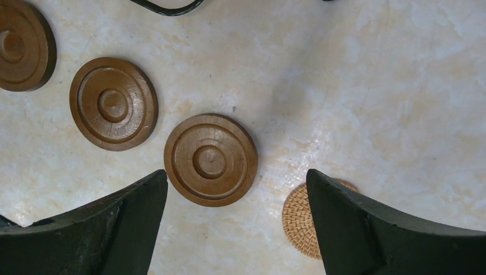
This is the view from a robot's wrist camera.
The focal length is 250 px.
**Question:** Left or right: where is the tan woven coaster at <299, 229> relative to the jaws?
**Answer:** Right.

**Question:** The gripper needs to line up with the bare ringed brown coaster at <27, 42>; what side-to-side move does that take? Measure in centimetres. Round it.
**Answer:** 25 centimetres to the left.

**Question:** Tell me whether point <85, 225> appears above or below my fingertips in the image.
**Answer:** Below.

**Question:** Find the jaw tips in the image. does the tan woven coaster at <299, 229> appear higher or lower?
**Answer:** Lower.

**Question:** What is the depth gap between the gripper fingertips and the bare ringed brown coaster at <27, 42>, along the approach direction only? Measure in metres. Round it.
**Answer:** Approximately 0.19 metres.

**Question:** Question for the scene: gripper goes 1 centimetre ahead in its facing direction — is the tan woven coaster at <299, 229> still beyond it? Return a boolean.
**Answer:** True

